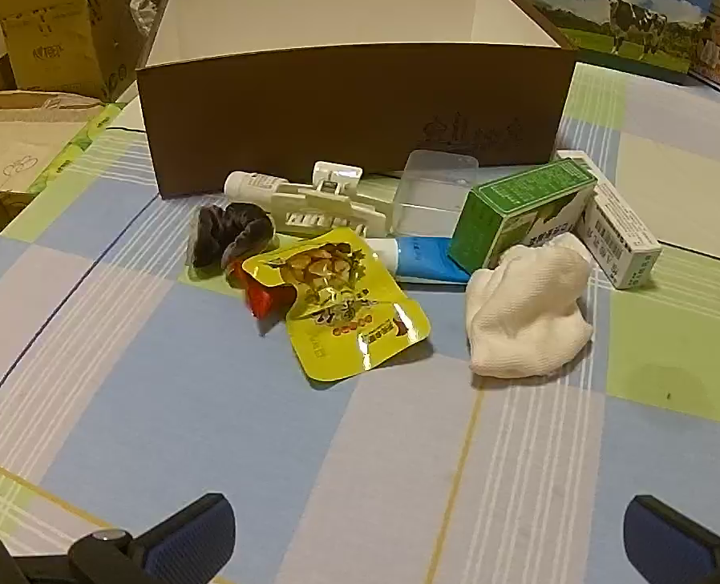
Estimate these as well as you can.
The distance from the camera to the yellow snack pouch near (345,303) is 36.1 cm.
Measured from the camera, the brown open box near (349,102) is 44.3 cm away.
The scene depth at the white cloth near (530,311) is 34.1 cm.
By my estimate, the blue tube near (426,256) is 39.8 cm from the camera.
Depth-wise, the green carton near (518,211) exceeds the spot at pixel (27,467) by 6.5 cm.
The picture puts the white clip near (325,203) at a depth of 41.1 cm.
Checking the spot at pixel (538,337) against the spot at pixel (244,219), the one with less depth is the spot at pixel (538,337).
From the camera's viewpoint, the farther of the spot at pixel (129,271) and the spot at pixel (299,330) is the spot at pixel (129,271).
